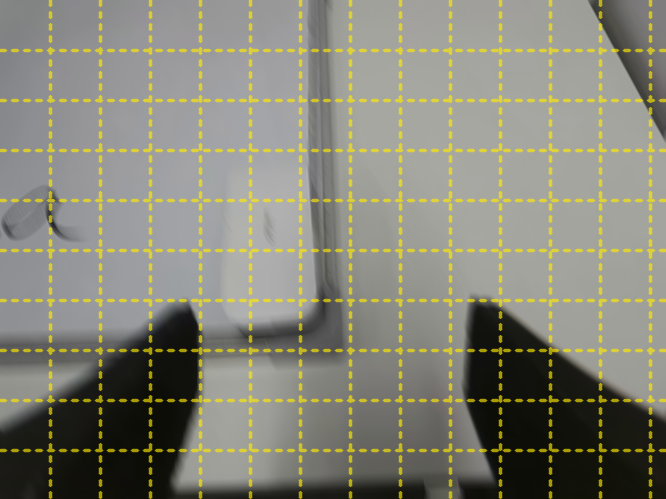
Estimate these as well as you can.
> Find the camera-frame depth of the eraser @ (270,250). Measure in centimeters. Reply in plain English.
The eraser @ (270,250) sits about 31.0 centimeters away.
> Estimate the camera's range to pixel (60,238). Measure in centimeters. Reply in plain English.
35.6 centimeters.
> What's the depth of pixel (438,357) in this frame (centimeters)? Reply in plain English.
29.6 centimeters from the camera.
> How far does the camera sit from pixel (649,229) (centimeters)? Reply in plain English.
It's roughly 33.5 centimeters from the lens.
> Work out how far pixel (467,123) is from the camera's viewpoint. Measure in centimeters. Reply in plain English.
39.7 centimeters from the camera.
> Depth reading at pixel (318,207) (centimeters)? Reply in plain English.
Somewhere near 35.4 centimeters.
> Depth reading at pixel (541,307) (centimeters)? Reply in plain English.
Estimated at 30.9 centimeters.
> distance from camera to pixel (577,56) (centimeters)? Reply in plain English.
Somewhere near 43.1 centimeters.
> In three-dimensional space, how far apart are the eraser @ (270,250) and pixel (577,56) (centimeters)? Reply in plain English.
Looks like 31.9 centimeters.
